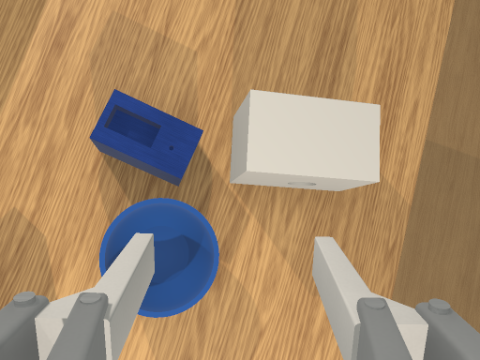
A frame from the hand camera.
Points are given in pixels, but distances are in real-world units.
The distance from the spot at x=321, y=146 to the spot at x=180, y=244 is 6.5 inches.
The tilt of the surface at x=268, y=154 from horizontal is 0 degrees.
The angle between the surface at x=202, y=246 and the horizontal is 64 degrees.
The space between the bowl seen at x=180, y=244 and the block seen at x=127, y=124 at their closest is 0.7 inches.
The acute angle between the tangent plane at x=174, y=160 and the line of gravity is 90 degrees.
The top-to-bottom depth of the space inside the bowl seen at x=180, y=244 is 1.7 inches.
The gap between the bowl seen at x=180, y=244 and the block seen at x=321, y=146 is 1.9 inches.
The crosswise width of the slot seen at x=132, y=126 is 0.9 inches.
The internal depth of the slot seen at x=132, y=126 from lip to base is 0.6 inches.
